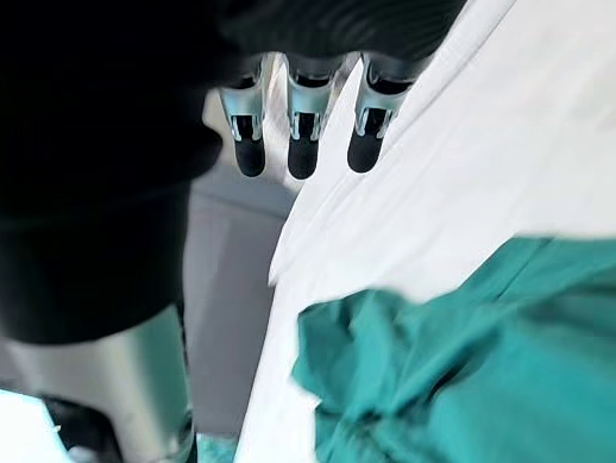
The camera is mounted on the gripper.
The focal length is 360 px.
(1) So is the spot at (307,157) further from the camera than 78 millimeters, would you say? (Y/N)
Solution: Y
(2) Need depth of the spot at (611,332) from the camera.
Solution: 135 millimeters
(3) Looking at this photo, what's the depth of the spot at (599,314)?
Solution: 142 millimeters
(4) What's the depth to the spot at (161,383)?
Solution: 71 millimeters
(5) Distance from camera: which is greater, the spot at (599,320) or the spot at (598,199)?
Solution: the spot at (598,199)
